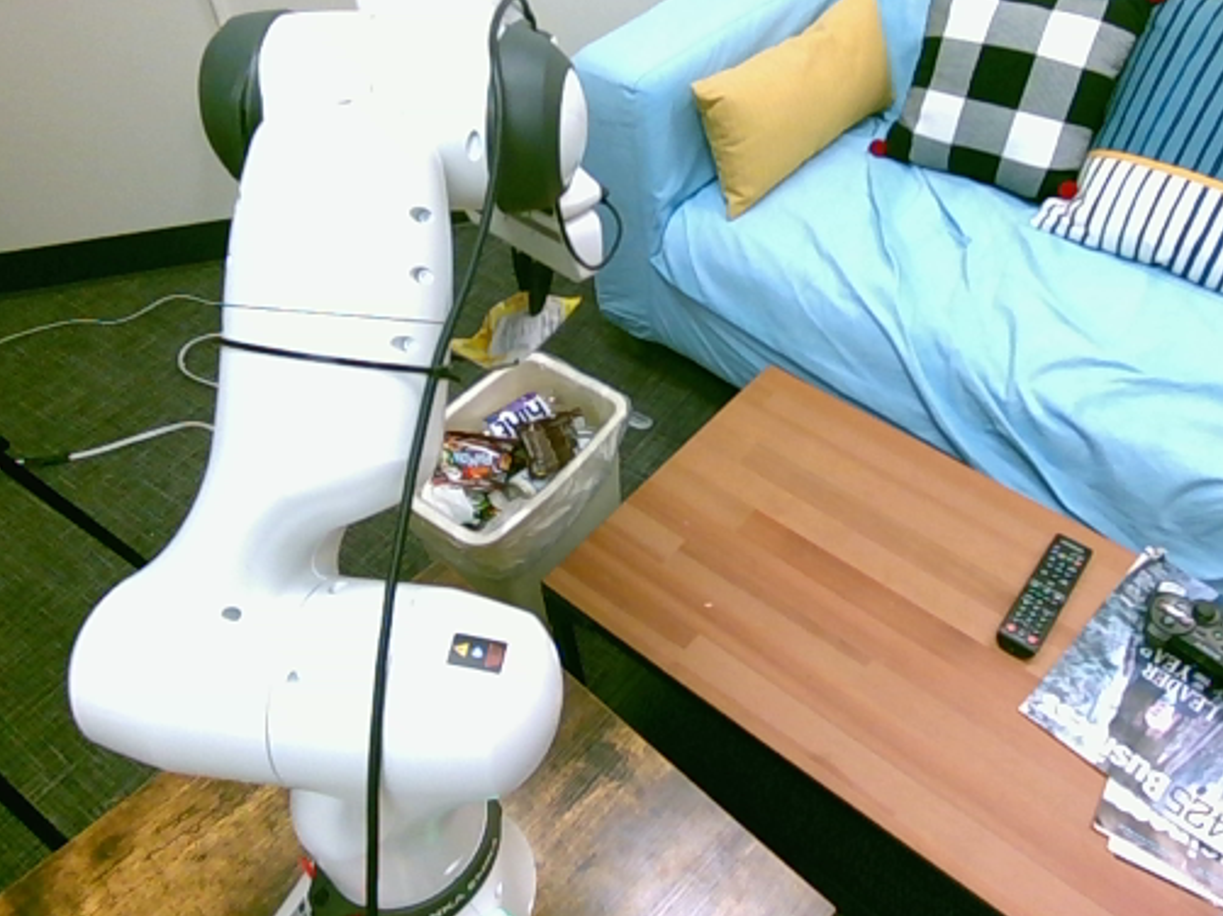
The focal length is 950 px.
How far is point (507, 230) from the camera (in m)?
1.11
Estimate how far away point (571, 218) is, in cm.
102.2
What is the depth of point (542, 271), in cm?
113.2
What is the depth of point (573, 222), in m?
1.03
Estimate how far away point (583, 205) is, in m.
1.03
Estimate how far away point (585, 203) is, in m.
1.03
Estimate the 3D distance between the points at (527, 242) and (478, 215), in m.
0.09
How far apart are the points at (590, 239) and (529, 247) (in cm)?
9.1
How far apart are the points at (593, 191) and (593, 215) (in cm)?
2.7
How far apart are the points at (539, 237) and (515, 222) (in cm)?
4.2
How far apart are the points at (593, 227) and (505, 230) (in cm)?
13.1
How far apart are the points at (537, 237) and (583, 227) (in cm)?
7.1
